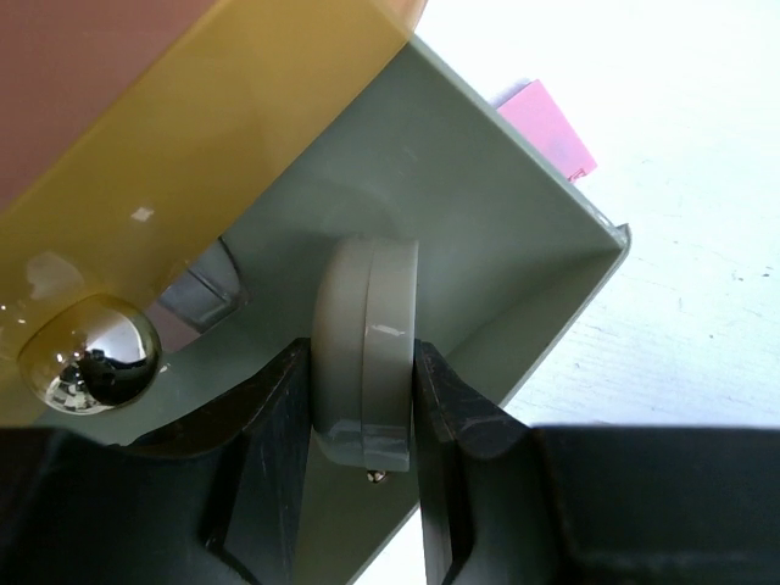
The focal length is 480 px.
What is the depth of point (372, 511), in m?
0.17
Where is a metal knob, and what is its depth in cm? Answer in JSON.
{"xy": [92, 354], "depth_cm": 8.3}
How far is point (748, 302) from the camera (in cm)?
25.7
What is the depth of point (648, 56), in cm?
24.2
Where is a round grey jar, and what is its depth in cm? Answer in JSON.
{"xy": [367, 330], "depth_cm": 12.8}
